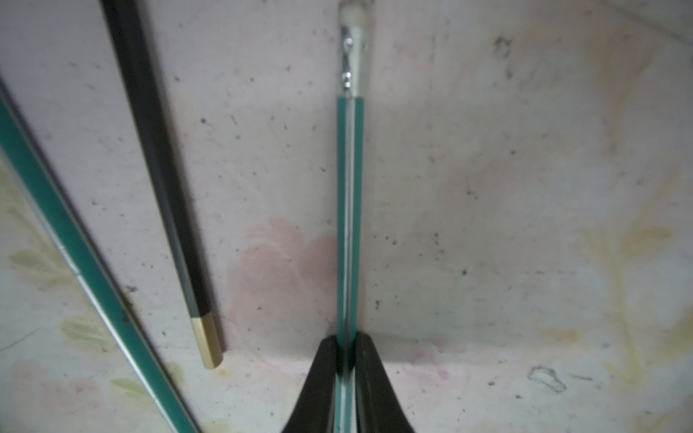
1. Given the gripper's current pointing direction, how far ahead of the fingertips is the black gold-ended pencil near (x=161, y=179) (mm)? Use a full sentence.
The gripper's remaining advance to be level with the black gold-ended pencil near (x=161, y=179) is 5 mm.
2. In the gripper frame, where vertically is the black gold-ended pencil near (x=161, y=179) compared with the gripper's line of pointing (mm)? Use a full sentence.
From the hand camera's perspective, the black gold-ended pencil near (x=161, y=179) is offset from the gripper centerline by 64 mm up.
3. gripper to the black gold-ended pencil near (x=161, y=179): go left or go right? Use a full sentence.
From the hand's current position, the black gold-ended pencil near (x=161, y=179) is to the left.
